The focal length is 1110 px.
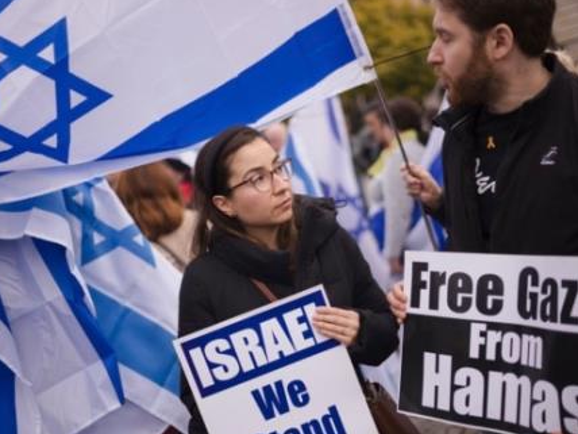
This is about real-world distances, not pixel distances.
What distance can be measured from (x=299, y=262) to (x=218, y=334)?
1.38ft

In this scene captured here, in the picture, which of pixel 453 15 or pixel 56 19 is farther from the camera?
pixel 56 19

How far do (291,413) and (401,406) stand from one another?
0.38m

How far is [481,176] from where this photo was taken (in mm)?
2902

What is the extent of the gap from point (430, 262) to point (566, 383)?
51 cm

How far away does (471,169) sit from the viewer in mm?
2935

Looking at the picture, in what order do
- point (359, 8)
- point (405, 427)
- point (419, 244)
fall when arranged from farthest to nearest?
point (359, 8) → point (419, 244) → point (405, 427)

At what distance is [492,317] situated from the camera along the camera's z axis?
110 inches

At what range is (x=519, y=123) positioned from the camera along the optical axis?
2.80 metres

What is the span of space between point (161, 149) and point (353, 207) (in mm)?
4285

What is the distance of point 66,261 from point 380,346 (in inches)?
50.8

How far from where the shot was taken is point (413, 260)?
297cm

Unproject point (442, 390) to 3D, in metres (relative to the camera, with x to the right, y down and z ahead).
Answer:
(0.40, 0.45, 2.89)

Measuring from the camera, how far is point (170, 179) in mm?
5526

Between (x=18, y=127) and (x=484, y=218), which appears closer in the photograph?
(x=484, y=218)

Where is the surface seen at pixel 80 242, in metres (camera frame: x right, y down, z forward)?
(-0.84, 0.10, 4.45)

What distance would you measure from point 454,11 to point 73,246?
83.0 inches

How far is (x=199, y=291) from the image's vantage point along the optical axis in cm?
356

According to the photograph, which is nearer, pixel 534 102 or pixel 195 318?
pixel 534 102

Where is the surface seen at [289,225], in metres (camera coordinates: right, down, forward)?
(0.00, 0.03, 3.71)

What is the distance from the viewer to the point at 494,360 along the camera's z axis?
278cm

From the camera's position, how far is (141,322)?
14.9 ft

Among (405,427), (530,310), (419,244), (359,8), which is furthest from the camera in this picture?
(359,8)
